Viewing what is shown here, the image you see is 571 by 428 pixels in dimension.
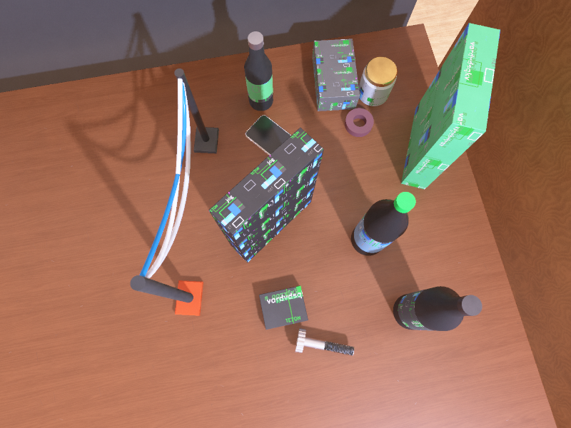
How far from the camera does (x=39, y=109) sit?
1018 mm

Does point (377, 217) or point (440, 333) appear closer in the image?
point (377, 217)

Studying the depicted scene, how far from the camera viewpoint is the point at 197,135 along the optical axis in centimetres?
98.8

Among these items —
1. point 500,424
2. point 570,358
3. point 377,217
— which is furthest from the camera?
point 570,358

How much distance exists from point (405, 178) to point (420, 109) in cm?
16.8

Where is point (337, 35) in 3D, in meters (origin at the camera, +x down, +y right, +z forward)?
(-0.517, 0.150, 1.204)

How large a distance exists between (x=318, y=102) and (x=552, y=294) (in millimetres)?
720

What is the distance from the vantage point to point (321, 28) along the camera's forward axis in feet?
3.819

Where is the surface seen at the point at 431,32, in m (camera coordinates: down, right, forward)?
(-0.951, 0.764, 2.183)

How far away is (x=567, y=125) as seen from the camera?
2.786ft

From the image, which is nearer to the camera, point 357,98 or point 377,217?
point 377,217

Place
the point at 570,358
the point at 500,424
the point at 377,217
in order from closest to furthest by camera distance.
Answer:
1. the point at 377,217
2. the point at 500,424
3. the point at 570,358

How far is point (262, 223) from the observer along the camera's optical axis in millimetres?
740

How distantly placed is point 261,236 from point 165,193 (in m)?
0.287

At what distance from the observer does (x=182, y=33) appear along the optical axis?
1.077 meters

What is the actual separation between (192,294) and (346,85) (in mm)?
589

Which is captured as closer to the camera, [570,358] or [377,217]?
[377,217]

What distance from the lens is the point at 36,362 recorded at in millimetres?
869

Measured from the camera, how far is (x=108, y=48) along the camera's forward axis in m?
1.075

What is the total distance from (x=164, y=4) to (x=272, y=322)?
0.766m

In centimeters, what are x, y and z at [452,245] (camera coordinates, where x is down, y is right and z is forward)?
(7.0, 37.6, 94.1)

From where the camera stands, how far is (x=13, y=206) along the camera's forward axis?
0.955 metres

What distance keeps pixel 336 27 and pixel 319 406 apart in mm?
974
